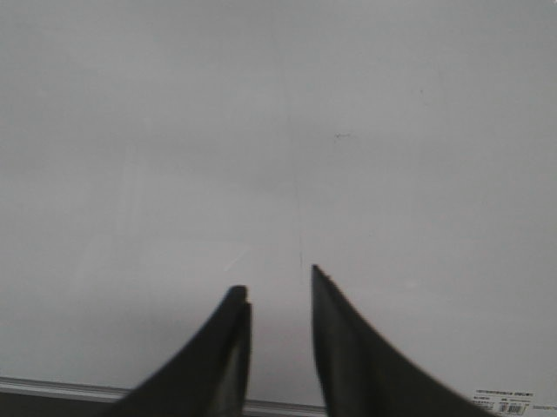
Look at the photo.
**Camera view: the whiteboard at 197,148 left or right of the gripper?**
left

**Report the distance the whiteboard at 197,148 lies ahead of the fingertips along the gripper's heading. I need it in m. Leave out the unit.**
0.183

